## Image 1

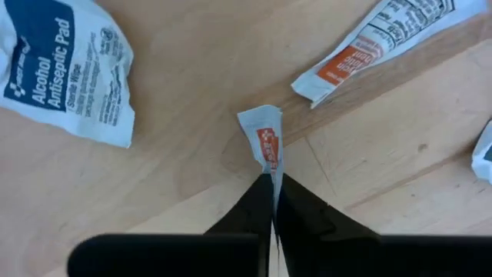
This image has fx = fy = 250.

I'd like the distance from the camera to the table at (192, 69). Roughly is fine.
9 cm

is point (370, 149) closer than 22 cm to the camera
yes

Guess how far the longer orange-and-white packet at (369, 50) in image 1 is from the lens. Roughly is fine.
9 cm

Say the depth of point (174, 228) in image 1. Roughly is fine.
11 cm

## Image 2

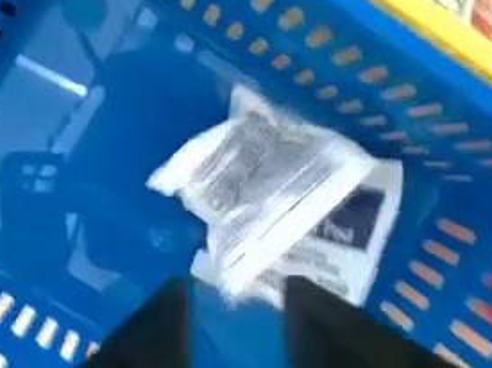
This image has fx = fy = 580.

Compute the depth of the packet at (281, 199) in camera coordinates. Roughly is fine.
15 cm

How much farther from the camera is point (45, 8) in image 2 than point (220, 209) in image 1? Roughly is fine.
3 cm

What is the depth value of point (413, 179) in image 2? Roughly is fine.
17 cm

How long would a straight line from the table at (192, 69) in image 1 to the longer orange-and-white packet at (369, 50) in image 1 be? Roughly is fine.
6 cm

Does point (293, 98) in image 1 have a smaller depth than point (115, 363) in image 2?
no

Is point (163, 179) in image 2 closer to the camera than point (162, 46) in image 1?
no

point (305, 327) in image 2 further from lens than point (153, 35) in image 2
no

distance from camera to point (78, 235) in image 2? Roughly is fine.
15 cm

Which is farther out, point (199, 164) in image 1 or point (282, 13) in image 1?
point (199, 164) in image 1

